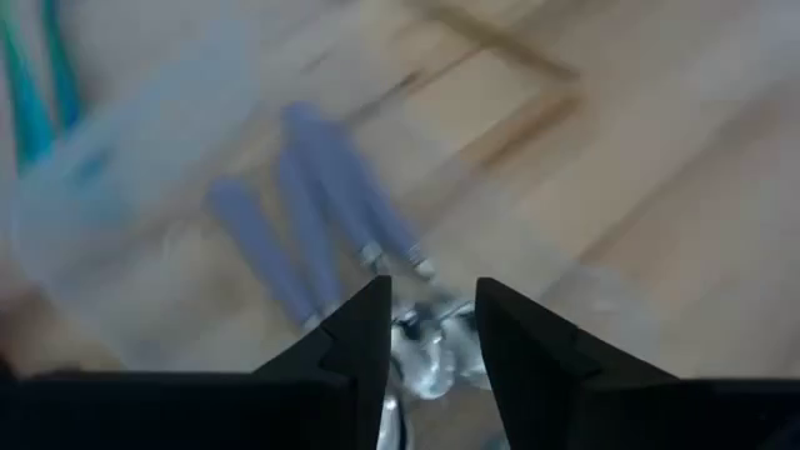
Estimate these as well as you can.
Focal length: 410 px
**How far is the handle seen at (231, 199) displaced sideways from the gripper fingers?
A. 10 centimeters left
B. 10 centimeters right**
A. 10 centimeters left

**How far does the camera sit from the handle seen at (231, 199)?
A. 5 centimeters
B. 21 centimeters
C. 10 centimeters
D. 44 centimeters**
B. 21 centimeters

